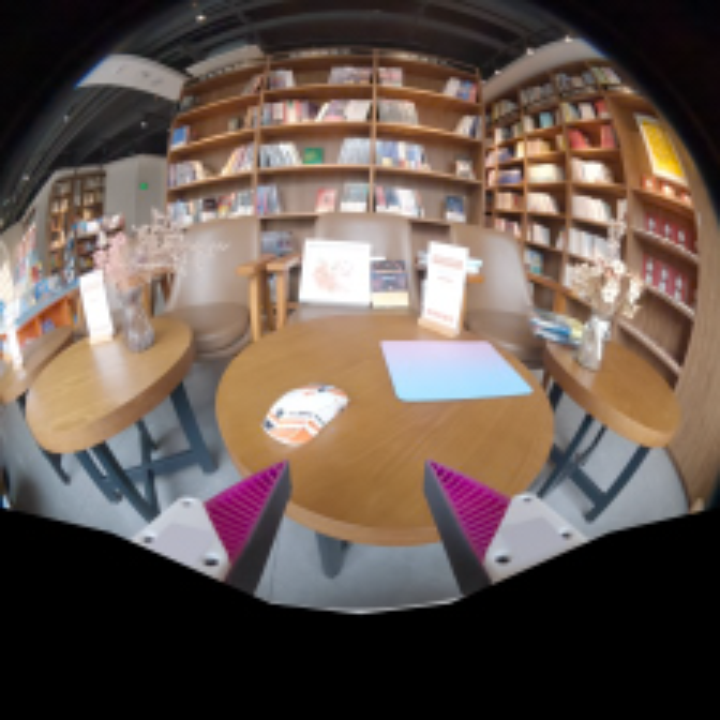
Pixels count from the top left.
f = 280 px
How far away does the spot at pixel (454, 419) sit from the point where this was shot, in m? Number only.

0.386

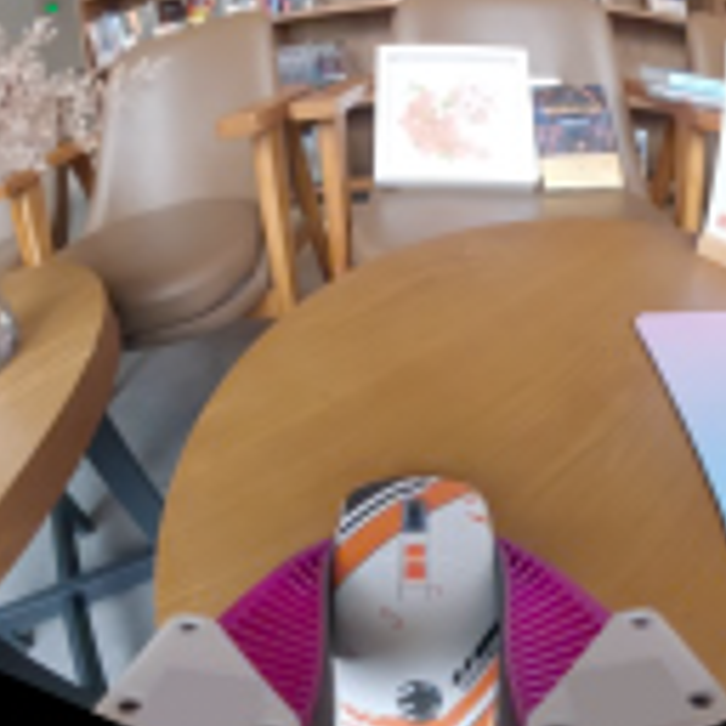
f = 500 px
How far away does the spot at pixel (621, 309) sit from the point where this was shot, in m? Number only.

0.334

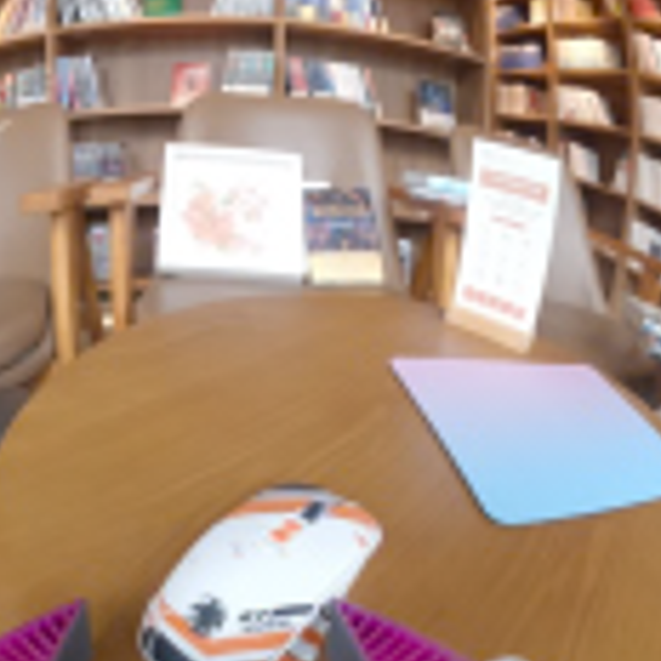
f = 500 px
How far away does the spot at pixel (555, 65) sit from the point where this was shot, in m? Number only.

2.563

